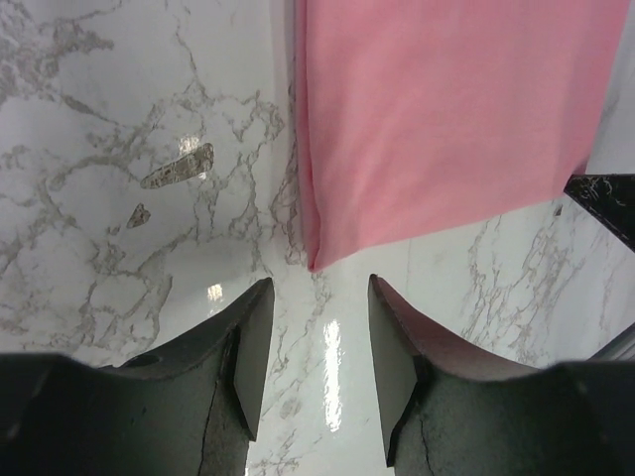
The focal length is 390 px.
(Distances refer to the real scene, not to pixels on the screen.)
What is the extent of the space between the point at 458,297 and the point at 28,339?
227 mm

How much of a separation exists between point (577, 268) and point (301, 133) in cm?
32.7

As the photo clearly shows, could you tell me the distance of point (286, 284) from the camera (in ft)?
0.57

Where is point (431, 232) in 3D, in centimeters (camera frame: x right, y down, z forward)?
(5.6, -0.3, 20.4)

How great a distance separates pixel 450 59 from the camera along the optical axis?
0.569ft

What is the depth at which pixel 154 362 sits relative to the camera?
72 millimetres

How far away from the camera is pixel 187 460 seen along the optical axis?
63 mm

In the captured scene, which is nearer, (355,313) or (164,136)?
(164,136)

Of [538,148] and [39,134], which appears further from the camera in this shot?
[538,148]

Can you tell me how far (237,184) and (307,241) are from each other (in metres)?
0.04

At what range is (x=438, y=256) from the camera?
0.23m

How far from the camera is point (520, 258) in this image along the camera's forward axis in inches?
11.32

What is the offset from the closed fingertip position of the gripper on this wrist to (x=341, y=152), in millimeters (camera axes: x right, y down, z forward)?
(9, -52, 0)

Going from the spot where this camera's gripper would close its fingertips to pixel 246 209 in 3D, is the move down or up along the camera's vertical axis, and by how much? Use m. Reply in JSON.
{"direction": "up", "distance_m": 0.030}

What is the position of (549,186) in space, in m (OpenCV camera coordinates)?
(0.148, -0.034, 0.253)

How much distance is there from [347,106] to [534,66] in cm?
12.9

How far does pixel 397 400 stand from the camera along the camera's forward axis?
3.57 inches

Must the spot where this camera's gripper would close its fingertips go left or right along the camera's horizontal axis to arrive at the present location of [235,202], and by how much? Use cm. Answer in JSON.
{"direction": "left", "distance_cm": 3.1}

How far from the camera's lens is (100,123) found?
0.11m

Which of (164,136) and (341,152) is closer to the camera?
(164,136)

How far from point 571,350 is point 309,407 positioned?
0.35m

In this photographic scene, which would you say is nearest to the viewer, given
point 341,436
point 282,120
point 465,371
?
point 465,371

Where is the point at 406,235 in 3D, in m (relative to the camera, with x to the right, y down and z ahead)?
(0.041, -0.002, 0.192)

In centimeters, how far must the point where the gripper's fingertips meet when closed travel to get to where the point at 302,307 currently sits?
3.6

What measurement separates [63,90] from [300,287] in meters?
0.11

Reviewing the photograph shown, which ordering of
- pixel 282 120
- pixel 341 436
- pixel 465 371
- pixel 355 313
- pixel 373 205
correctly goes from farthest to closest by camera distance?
pixel 341 436 > pixel 355 313 > pixel 373 205 > pixel 282 120 > pixel 465 371

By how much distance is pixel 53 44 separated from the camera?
0.10m
